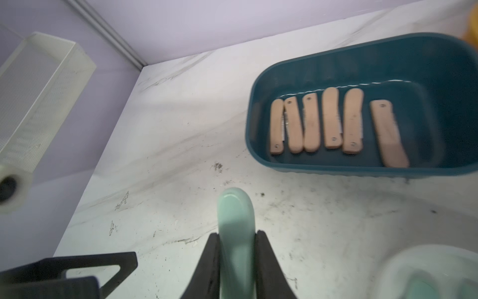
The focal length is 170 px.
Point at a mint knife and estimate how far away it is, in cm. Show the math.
Pixel: (233, 212)
Edges: (220, 244), (254, 242)
Size in pixels = sqrt((254 - 220)^2 + (244 - 242)^2) = 34 px
Physical size: about 1.8 cm
Depth = focal length * physical size / size in pixels = 170 * 1.8 / 34 = 9.0 cm
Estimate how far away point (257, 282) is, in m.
0.077
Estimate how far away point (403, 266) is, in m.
0.179
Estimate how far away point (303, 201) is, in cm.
24.0
